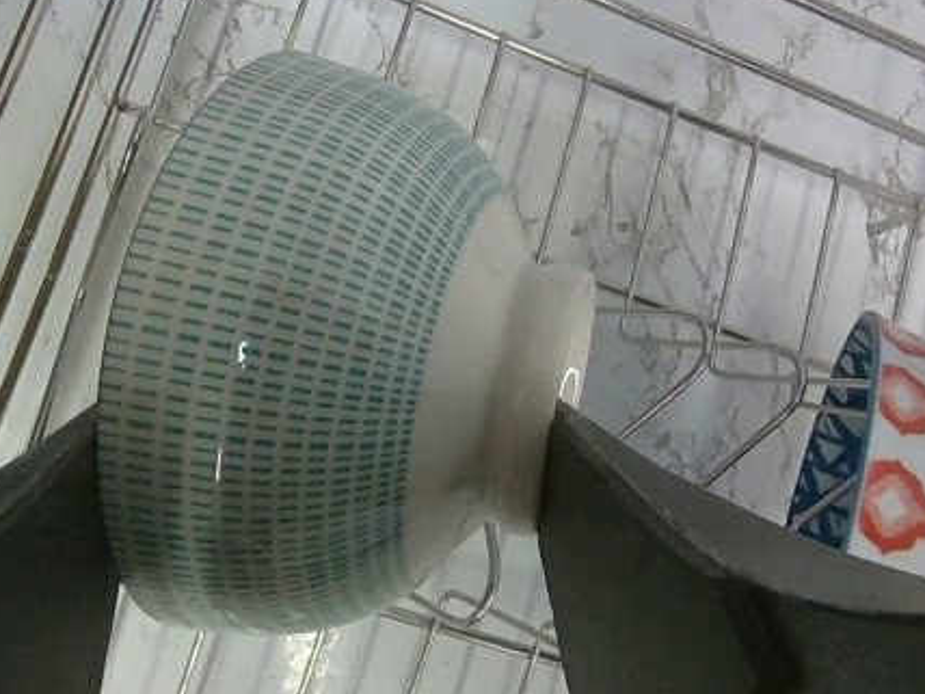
- For a two-finger grasp, how wide is the pale blue-green patterned bowl seen at (342, 347)? Reply in plain English.
- The pale blue-green patterned bowl seen at (342, 347) has a width of 2.6 inches.
- Which lies at a shorter distance from the camera: the pale blue-green patterned bowl seen at (342, 347) or the rack seen at (699, 342)? Reply in plain English.
- In this photo, of the pale blue-green patterned bowl seen at (342, 347) and the rack seen at (699, 342), the one closer to the camera is the pale blue-green patterned bowl.
- Could you work out the distance between the pale blue-green patterned bowl seen at (342, 347) and the rack seen at (699, 342)? Reply in plain English.
- The segment joining the pale blue-green patterned bowl seen at (342, 347) and the rack seen at (699, 342) has a length of 8.2 inches.
